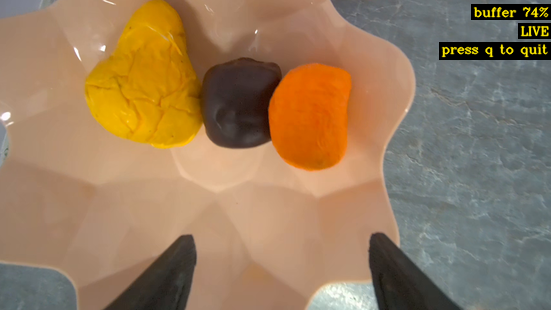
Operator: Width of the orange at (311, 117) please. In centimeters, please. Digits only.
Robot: 4.2
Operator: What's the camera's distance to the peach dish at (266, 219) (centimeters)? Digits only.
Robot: 17.1
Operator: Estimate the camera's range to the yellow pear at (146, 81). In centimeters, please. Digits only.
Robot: 12.0
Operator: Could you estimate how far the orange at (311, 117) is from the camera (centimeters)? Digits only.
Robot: 10.8
